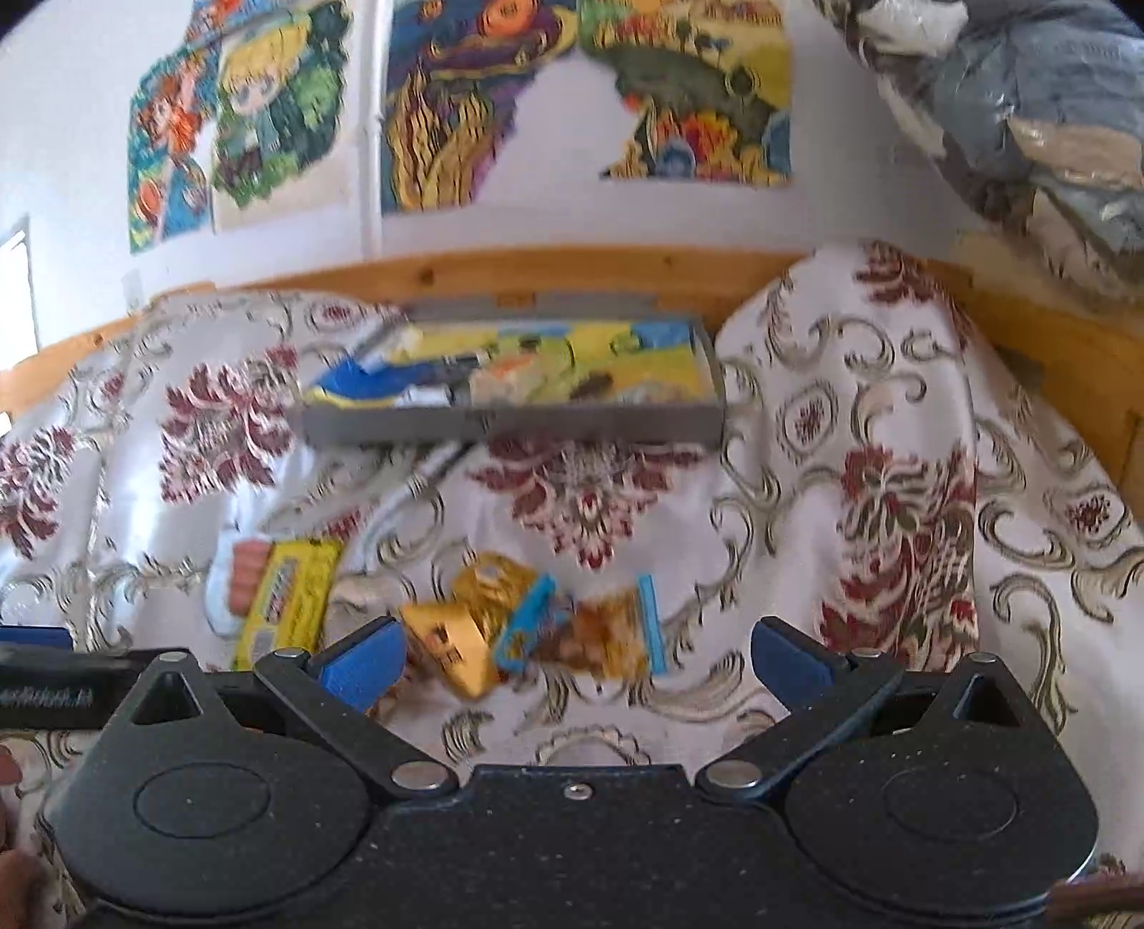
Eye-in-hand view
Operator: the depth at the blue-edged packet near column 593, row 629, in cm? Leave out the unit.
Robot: 30.0
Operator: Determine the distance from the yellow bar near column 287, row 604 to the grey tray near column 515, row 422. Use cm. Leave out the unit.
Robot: 21.2
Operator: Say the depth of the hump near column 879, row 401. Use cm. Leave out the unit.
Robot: 31.2
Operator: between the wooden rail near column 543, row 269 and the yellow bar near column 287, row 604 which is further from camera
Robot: wooden rail
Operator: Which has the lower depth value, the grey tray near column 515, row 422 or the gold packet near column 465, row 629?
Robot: gold packet
